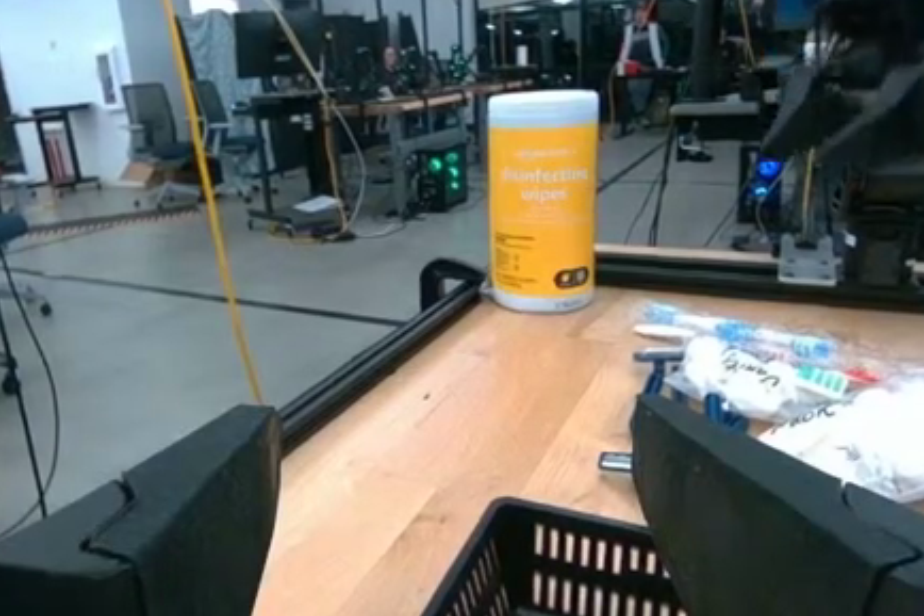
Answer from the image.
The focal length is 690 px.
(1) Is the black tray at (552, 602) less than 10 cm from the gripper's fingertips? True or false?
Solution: False
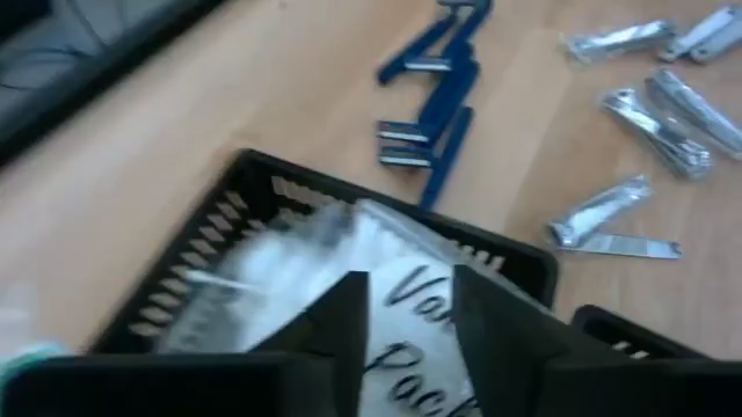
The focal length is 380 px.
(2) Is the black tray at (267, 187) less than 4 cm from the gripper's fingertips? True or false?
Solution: False
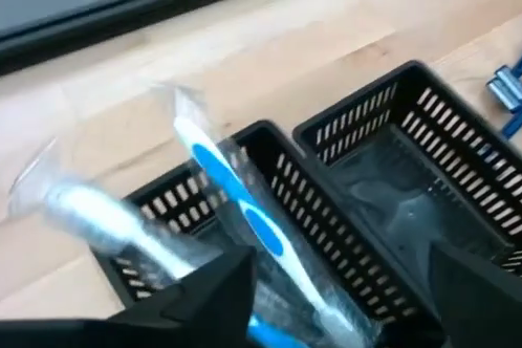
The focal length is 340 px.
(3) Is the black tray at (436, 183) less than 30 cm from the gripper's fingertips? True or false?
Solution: True
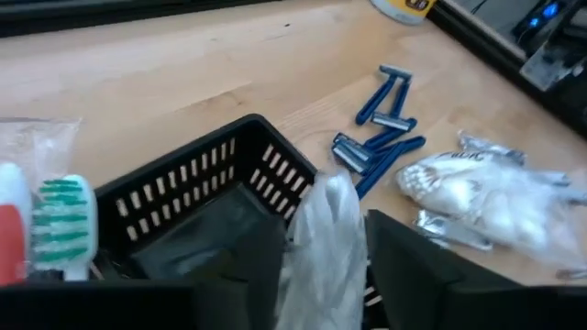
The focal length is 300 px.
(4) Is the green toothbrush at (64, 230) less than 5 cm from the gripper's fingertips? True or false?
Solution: False
